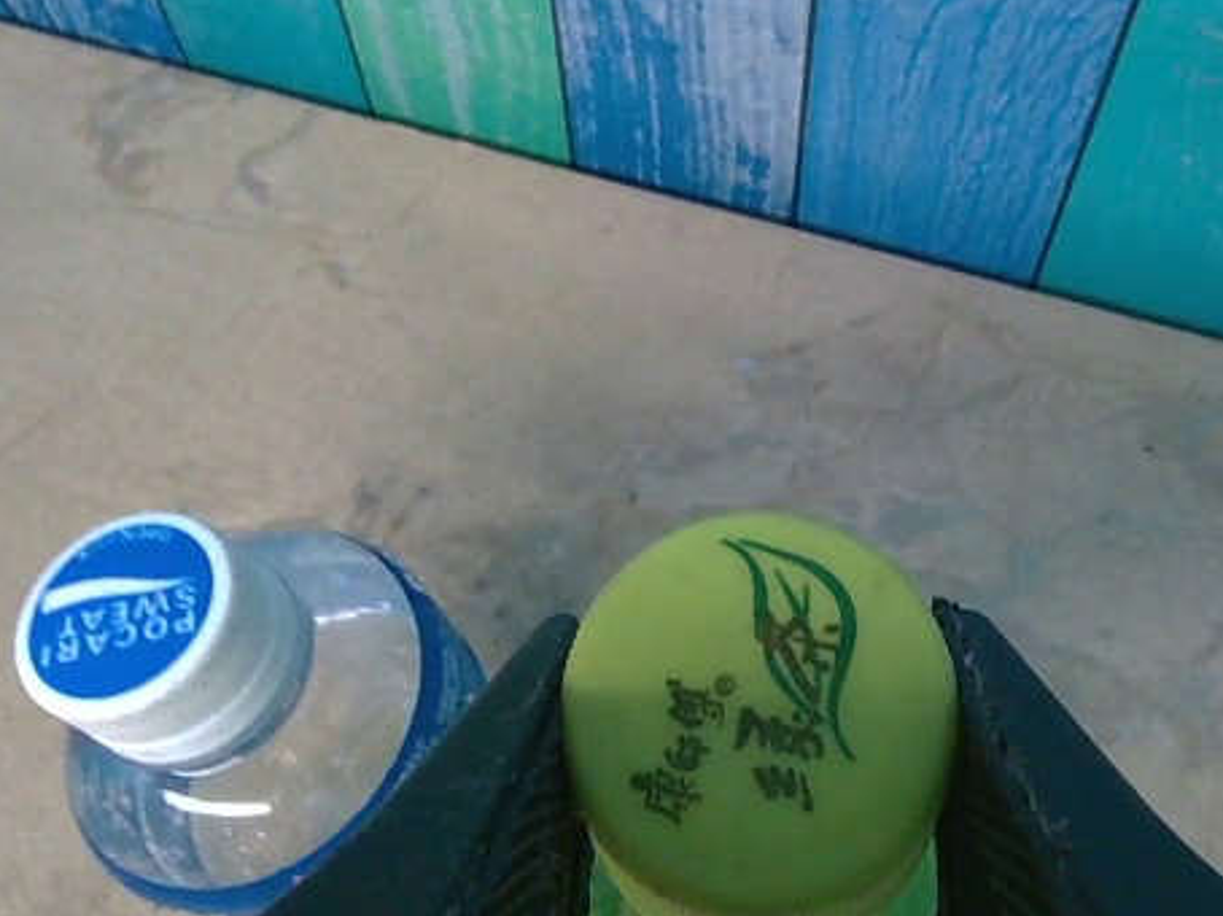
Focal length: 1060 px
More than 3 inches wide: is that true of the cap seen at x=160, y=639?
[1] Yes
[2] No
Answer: 2
